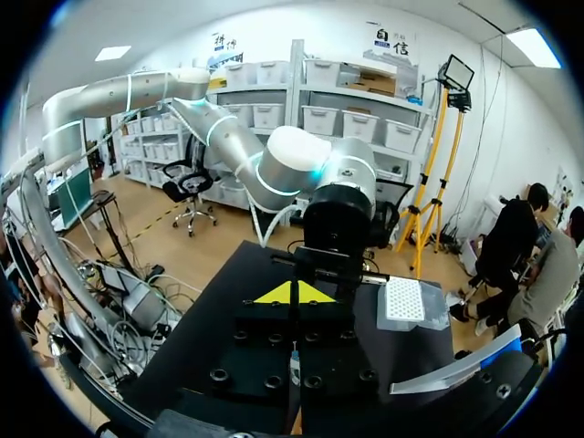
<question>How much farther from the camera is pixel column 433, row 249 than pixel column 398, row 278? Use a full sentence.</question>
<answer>Along the optical axis, pixel column 433, row 249 lies beyond pixel column 398, row 278 by 136.5 cm.</answer>
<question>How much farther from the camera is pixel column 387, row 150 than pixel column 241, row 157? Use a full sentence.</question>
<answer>Along the optical axis, pixel column 387, row 150 lies beyond pixel column 241, row 157 by 97.7 cm.</answer>
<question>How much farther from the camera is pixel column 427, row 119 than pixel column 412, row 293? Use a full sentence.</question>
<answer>Along the optical axis, pixel column 427, row 119 lies beyond pixel column 412, row 293 by 83.1 cm.</answer>
